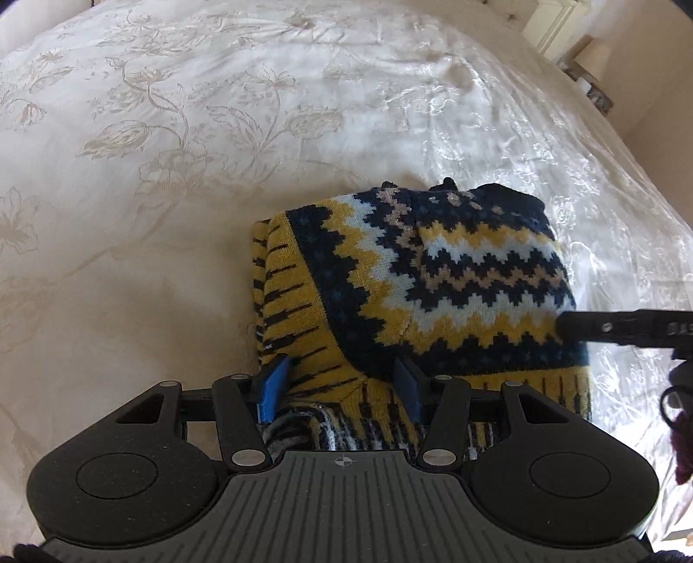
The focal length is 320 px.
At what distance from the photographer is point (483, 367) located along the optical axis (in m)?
0.15

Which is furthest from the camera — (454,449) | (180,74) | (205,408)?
(180,74)

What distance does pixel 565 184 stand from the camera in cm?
37.3

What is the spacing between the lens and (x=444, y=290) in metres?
0.16

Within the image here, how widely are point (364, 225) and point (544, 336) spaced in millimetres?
126

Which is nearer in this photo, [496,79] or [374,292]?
[374,292]

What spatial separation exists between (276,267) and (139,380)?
0.09 meters

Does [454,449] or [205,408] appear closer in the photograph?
[454,449]

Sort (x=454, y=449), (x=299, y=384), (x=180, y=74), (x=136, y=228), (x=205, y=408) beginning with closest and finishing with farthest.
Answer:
(x=454, y=449)
(x=205, y=408)
(x=299, y=384)
(x=136, y=228)
(x=180, y=74)

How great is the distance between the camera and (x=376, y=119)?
28.9cm

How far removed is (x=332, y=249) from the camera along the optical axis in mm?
165

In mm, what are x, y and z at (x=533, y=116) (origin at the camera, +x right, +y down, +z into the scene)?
(391, -356, 503)

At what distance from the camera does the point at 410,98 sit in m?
0.34

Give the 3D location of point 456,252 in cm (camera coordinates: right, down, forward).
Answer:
(6.5, -2.2, 17.5)

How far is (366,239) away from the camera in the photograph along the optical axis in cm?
16.9

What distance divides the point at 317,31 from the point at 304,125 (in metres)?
0.28

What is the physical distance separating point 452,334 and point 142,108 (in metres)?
0.30

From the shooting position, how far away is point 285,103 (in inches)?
10.25

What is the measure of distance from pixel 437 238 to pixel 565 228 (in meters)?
0.26

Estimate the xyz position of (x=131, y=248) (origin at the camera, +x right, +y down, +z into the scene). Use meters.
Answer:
(-0.127, -0.025, 0.162)

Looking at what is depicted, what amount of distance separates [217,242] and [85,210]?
105 mm

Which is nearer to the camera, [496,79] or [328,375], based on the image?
[328,375]

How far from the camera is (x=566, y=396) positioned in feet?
0.49
